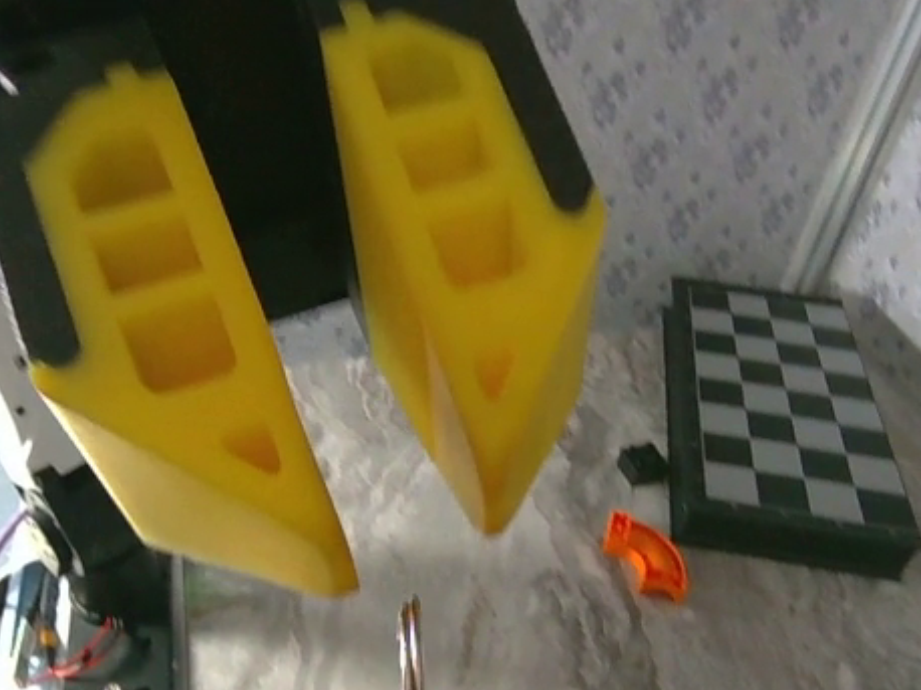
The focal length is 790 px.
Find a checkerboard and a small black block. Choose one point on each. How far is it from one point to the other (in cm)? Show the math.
Checkerboard: at (783, 469), depth ~ 64.5 cm
Small black block: at (640, 463), depth ~ 68.1 cm
Difference across the image ~ 10.8 cm
Depth difference = 68.1 - 64.5 = 3.6 cm
Total distance = sqrt(difference across the image**2 + depth difference**2) = sqrt(10.8**2 + 3.6**2) = 11.4 cm
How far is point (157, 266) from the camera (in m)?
0.09
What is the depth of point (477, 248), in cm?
9.5
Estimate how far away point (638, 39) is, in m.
0.70
